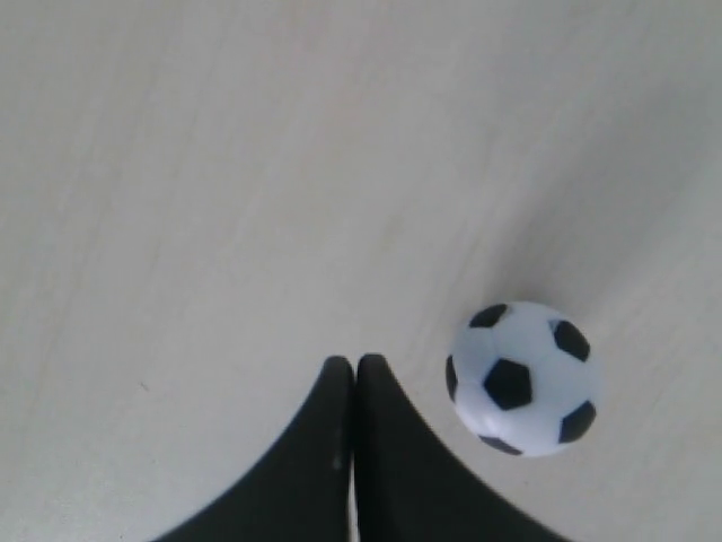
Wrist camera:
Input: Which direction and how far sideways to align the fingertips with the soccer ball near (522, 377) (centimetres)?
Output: Right: 3.5 centimetres
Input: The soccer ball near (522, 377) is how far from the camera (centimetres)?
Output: 11.7 centimetres
